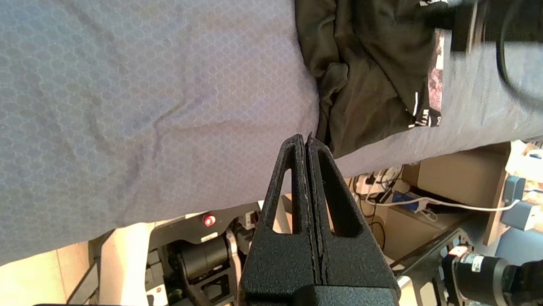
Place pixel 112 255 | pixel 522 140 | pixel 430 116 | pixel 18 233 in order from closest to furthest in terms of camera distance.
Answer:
pixel 18 233
pixel 430 116
pixel 112 255
pixel 522 140

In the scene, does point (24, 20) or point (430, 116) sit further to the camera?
point (430, 116)

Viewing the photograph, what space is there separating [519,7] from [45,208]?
442mm

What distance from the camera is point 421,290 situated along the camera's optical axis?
494mm

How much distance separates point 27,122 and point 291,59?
8.47 inches

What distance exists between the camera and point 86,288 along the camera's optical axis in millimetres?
579

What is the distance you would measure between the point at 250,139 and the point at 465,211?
4.578ft

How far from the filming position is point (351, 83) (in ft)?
1.01

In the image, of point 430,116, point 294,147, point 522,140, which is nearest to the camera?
point 294,147

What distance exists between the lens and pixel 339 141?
0.34 metres

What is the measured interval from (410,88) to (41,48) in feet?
1.30

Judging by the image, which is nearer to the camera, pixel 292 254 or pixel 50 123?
pixel 292 254

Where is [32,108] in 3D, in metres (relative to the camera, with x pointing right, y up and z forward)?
(-0.151, 0.028, 0.185)

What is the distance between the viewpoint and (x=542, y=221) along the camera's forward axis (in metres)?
1.23

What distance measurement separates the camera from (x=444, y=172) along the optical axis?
1366 mm

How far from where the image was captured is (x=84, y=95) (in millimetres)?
198

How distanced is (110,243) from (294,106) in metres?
0.48

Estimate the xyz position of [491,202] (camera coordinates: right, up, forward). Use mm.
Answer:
(915, -203, 1179)

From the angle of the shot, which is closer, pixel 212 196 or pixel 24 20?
pixel 24 20

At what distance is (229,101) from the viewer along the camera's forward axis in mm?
263

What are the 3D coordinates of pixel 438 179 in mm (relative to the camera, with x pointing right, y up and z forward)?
(816, -129, 1400)

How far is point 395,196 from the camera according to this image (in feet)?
5.00

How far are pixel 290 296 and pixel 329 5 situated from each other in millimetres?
281
